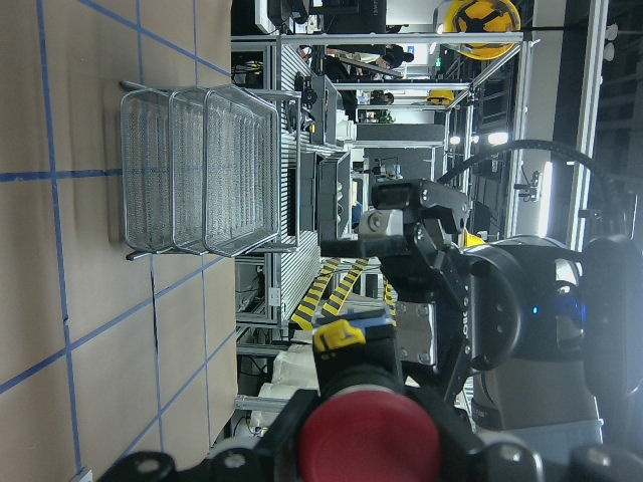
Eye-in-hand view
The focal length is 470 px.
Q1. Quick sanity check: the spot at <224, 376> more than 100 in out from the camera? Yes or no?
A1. No.

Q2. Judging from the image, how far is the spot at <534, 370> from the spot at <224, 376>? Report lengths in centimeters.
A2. I get 111.8 cm.

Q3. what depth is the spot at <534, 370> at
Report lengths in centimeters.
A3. Around 32.1 cm.

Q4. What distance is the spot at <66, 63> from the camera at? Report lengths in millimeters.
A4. It's about 616 mm away.

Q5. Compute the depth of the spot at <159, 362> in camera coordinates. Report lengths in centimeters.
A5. I'd estimate 91.7 cm.

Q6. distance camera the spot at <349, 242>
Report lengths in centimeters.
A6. I'd estimate 19.0 cm.

